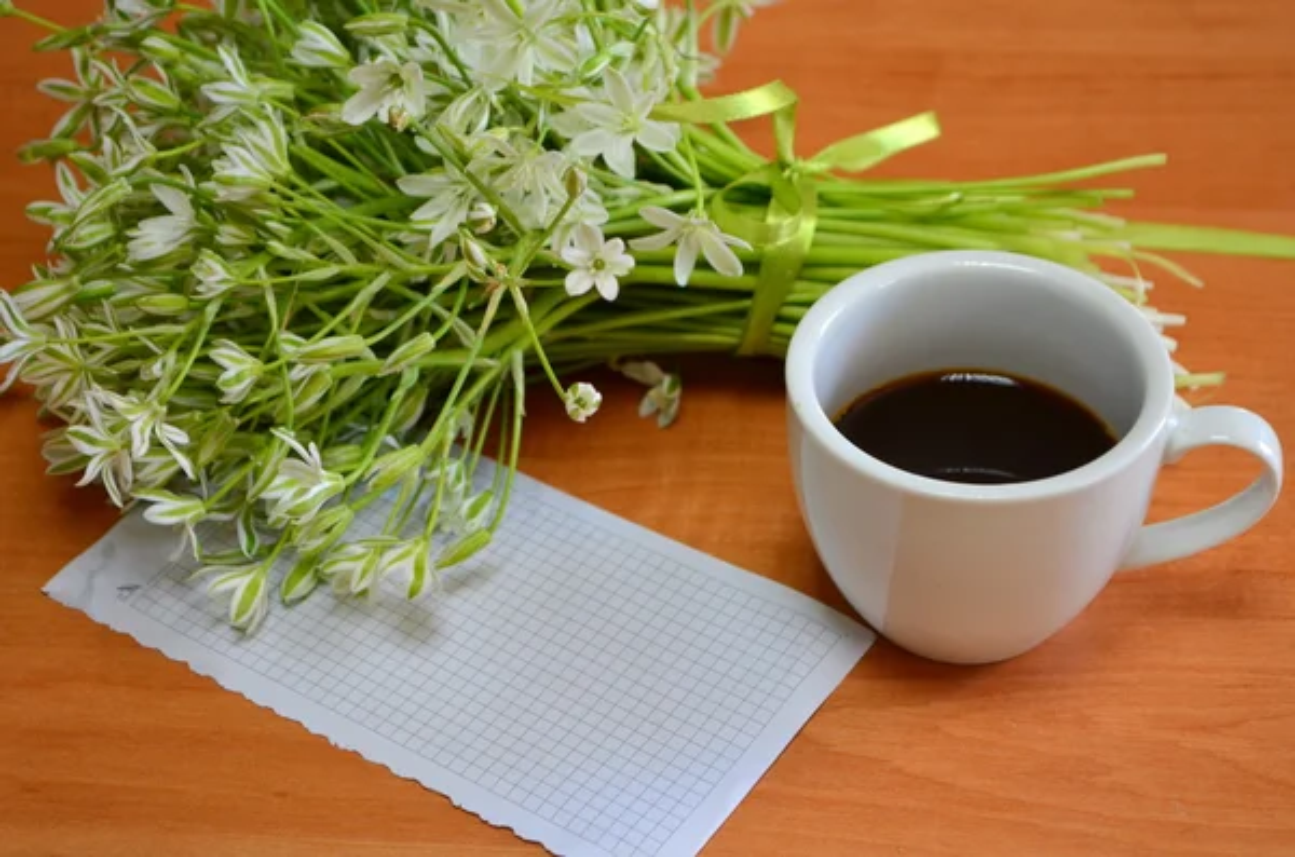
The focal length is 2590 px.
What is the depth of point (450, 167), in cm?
57.5
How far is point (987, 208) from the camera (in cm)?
64.7
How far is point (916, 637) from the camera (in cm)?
56.4
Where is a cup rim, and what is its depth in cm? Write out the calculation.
Location: (950, 264)
Opposite edges: (786, 363), (1170, 389)
Size in pixels = √((1170 − 786)² + (389 − 363)²) = 385 px
Actual size ≈ 8.2 cm
Depth = focal length × actual size ÷ size in pixels = 2590 × 8.2 ÷ 385 = 55.2 cm
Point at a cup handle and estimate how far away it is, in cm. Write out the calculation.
Location: (1224, 512)
Opposite edges: (1153, 564), (1257, 415)
Size in pixels = √((1257 − 1153)² + (564 − 415)²) = 182 px
Actual size ≈ 3.9 cm
Depth = focal length × actual size ÷ size in pixels = 2590 × 3.9 ÷ 182 = 55.5 cm
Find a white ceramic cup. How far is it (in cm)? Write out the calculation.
Location: (998, 532)
Opposite edges: (791, 419), (1274, 497)
Size in pixels = √((1274 − 791)² + (497 − 419)²) = 489 px
Actual size ≈ 10.4 cm
Depth = focal length × actual size ÷ size in pixels = 2590 × 10.4 ÷ 489 = 55.1 cm
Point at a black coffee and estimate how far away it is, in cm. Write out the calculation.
Location: (976, 428)
Opposite edges: (838, 417), (1114, 437)
Size in pixels = √((1114 − 838)² + (437 − 417)²) = 277 px
Actual size ≈ 6.1 cm
Depth = focal length × actual size ÷ size in pixels = 2590 × 6.1 ÷ 277 = 57.0 cm
